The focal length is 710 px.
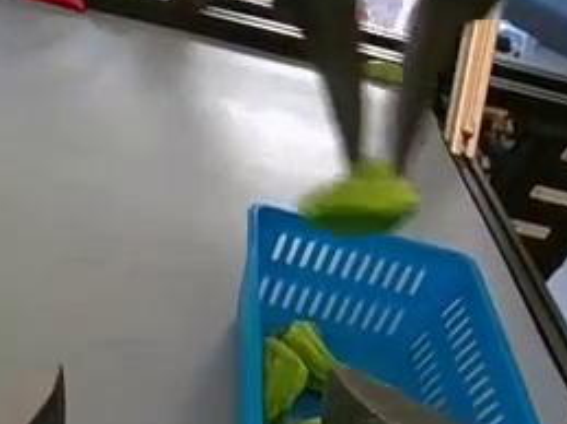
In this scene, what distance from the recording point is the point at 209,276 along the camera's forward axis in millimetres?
374

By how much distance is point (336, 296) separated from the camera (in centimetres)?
36.5

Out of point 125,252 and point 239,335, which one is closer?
point 239,335

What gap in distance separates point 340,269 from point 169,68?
263 millimetres

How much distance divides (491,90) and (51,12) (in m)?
0.39

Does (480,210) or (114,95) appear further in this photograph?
(480,210)

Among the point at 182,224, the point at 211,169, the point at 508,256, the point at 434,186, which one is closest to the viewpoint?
the point at 182,224

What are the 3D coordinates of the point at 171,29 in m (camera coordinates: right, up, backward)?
(-0.096, 0.155, -0.612)

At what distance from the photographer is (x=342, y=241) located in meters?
0.35

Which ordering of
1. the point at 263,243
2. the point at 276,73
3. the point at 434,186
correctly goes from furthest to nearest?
1. the point at 276,73
2. the point at 434,186
3. the point at 263,243

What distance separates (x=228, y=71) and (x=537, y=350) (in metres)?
0.31

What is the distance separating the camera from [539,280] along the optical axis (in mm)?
481

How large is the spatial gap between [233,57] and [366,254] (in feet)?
0.98

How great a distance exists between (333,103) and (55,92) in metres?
0.27

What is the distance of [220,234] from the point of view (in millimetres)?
406

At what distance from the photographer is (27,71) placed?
479mm

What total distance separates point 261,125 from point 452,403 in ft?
0.87

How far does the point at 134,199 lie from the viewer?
40.4cm

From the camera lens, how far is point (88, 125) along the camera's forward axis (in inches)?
17.68

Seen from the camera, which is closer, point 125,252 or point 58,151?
point 125,252

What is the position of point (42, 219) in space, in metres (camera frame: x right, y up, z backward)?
(-0.128, -0.003, -0.363)

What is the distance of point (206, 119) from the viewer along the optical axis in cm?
50.8

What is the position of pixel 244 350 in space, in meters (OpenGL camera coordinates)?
(-0.016, -0.057, -0.290)
